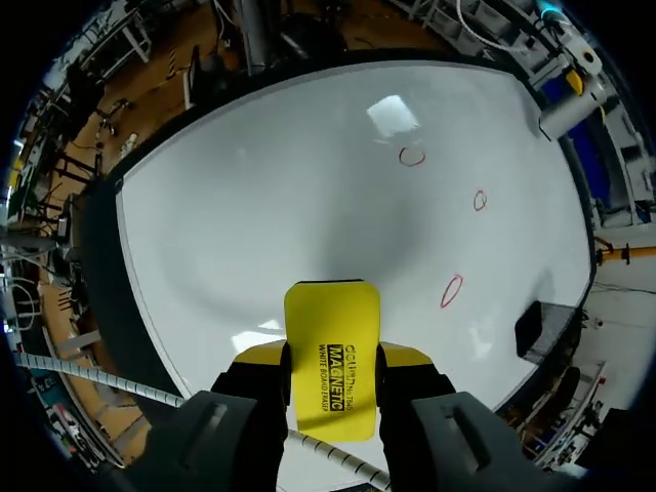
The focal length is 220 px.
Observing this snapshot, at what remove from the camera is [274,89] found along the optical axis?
208 mm

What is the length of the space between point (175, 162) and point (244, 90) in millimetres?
127

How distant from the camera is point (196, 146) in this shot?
7.81 inches

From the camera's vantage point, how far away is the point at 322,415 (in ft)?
0.287

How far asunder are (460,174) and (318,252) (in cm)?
19.6

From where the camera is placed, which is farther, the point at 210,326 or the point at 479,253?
the point at 479,253

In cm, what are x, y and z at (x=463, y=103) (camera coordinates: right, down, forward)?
(20.1, -22.8, 22.9)

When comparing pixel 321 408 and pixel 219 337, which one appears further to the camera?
pixel 219 337

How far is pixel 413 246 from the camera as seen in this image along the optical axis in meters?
0.211

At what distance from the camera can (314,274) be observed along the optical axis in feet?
0.666

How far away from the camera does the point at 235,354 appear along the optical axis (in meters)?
0.193

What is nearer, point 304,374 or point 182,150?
point 304,374

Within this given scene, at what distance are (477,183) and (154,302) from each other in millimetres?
425

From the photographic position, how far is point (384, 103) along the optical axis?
0.217 metres

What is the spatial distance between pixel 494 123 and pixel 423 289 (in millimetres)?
302

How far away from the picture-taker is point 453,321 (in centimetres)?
21.2

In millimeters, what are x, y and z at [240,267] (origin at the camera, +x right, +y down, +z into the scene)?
(-91, 16, 198)

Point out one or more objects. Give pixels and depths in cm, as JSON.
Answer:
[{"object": "eraser", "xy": [330, 350], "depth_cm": 9.2}]
